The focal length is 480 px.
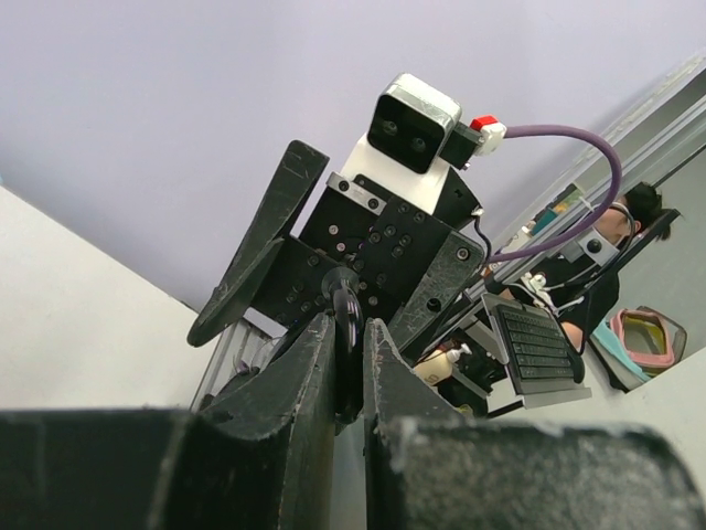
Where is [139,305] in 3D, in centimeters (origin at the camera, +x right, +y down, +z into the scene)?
(-34.8, 6.6, 78.8)

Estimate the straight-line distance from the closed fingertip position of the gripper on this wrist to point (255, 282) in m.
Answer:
0.108

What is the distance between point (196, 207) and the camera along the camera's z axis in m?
0.836

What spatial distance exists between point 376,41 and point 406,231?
557 mm

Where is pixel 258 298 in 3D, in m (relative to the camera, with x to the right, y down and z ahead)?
(-0.054, 0.019, 0.274)

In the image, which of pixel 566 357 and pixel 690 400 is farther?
pixel 690 400

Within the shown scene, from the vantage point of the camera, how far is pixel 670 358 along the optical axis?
2.381 m

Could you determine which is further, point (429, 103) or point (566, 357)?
point (566, 357)

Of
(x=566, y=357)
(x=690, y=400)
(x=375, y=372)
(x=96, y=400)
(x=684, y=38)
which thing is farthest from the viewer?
(x=690, y=400)

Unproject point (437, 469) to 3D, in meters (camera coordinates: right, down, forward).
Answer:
(0.006, 0.013, 0.031)

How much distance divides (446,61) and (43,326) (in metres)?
0.694

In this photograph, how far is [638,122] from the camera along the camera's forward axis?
0.792 metres

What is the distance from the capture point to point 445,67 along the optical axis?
0.742m

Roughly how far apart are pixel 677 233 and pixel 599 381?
3.413 ft

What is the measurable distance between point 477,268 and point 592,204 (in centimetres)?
59.0

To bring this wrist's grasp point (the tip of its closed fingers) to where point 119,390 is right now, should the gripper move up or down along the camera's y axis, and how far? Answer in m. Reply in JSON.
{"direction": "down", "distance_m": 0.154}

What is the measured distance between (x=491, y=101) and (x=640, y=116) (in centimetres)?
26.2

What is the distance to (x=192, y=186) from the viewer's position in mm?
817

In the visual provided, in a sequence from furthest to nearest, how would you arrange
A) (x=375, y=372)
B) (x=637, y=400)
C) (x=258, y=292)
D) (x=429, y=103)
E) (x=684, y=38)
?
(x=637, y=400) → (x=684, y=38) → (x=258, y=292) → (x=429, y=103) → (x=375, y=372)

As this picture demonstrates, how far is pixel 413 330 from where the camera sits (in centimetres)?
23.8

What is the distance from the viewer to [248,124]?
2.521 ft

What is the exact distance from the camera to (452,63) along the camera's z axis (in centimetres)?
74.0

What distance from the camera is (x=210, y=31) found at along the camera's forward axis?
0.703 metres

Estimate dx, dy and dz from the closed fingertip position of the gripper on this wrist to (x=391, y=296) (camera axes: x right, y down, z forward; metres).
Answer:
(0.021, -0.001, 0.113)

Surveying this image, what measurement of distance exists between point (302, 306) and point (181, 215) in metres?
0.643

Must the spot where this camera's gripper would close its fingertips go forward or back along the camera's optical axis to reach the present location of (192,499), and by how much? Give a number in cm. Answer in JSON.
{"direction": "back", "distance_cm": 11.4}
